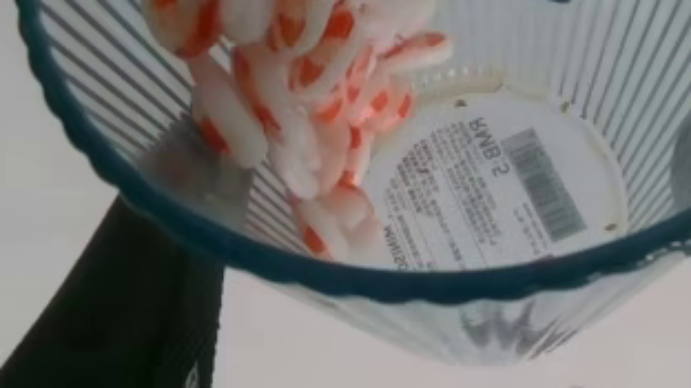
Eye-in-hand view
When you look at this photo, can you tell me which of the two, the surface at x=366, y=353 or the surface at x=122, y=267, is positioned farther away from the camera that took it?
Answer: The surface at x=366, y=353 is further.
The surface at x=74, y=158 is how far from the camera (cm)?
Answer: 34.7 centimeters, roughly.
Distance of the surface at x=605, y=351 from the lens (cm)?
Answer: About 33.0 centimeters.
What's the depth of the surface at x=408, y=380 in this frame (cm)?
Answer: Depth: 37.4 centimeters.
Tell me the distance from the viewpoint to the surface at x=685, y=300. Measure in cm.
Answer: I'd say 30.4 centimeters.
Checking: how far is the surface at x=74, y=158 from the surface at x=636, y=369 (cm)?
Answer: Best guess: 28.2 centimeters.
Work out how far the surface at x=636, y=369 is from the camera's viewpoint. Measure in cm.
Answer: The camera is 33.1 centimeters from the surface at x=636, y=369.
